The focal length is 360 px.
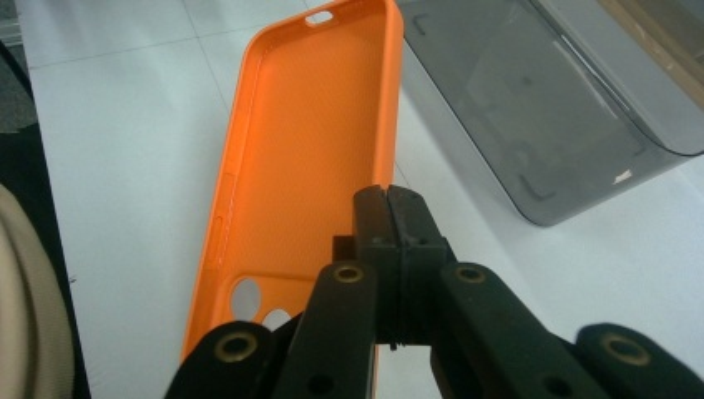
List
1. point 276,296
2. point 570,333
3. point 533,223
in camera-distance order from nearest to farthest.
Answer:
point 276,296 < point 570,333 < point 533,223

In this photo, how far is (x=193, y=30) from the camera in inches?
10.58

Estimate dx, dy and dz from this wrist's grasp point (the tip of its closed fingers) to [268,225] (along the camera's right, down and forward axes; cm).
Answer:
(-4.0, 0.3, 2.4)

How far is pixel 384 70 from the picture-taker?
10.5cm

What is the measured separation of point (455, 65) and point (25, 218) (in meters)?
0.360

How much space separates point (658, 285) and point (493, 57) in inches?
8.29

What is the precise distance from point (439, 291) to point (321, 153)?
0.254 feet

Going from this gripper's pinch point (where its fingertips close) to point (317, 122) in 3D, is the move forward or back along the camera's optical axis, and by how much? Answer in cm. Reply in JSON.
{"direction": "forward", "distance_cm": 2.7}

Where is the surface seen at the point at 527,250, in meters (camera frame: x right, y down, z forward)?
(0.117, 0.034, 0.240)

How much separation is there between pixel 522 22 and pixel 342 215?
32.3 cm

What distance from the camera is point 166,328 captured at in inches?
7.36

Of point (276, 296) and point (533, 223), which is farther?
point (533, 223)

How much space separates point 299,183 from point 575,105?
0.277 meters

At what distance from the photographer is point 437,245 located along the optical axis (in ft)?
0.251

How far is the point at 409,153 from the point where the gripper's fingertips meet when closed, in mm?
153

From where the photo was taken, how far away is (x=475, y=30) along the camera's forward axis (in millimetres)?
319

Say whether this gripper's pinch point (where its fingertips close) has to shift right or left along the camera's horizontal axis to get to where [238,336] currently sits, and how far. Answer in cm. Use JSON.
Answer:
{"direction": "left", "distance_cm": 2.6}

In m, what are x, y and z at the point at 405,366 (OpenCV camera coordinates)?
(0.030, 0.093, 0.199)

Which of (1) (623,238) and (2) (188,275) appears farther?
(1) (623,238)

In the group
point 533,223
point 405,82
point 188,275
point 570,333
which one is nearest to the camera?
point 188,275

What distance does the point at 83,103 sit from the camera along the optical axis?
0.229 m

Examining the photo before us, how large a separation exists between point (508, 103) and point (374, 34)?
0.648 ft

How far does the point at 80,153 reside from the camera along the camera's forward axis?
0.216 m

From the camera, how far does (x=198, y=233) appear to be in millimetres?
210

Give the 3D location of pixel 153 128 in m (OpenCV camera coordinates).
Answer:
(-0.127, -0.045, 0.231)

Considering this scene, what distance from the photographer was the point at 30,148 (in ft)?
1.000

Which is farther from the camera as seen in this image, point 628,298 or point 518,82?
point 518,82
